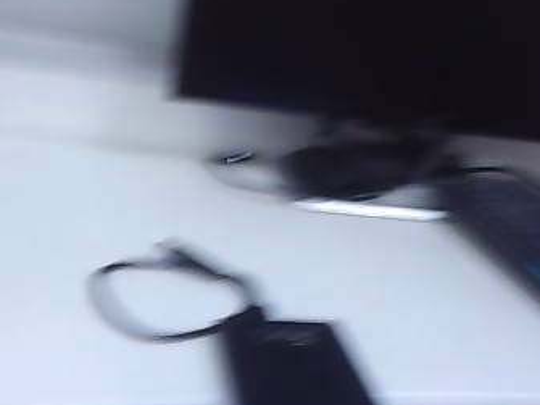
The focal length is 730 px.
Operator: At what distance from the camera does pixel (318, 0) appear (cm)? Roughly is fine.
Robot: 70
Operator: At what distance from the camera does pixel (250, 167) appear (cm)? Roughly is fine.
Robot: 81
Operator: At what distance from the camera does pixel (460, 146) appear (cm)? Roughly is fine.
Robot: 89
Operator: At what distance from the camera does pixel (395, 373) appear (cm)? Roughly is fine.
Robot: 46
Operator: At what distance from the camera does pixel (519, 262) appear (cm)? Roughly is fine.
Robot: 62
Operator: At what distance from the camera does pixel (0, 194) appear (cm)? Roughly is fine.
Robot: 62
Operator: Estimate how far from the lens pixel (415, 294) is. Use cm. Roughly is fine.
Robot: 57
